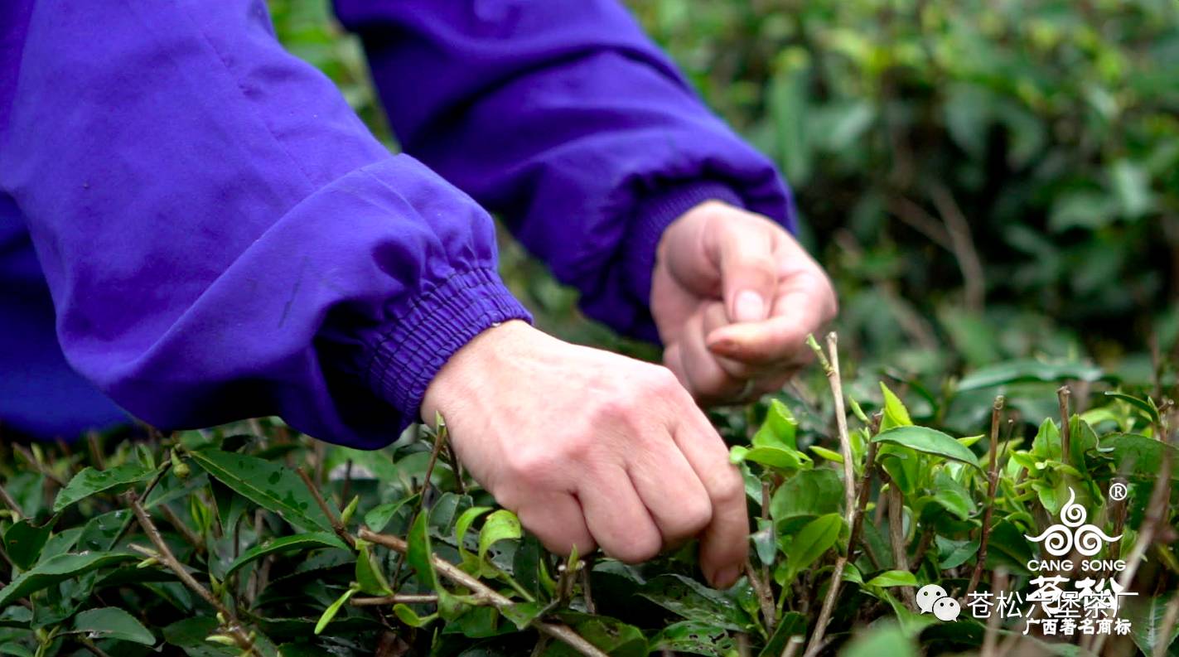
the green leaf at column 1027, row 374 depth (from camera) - 40.6 inches
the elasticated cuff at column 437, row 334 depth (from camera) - 32.6 inches
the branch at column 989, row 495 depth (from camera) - 31.2 inches
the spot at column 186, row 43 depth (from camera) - 33.9 inches
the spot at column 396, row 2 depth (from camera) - 48.1 inches
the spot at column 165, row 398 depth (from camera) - 32.5 inches
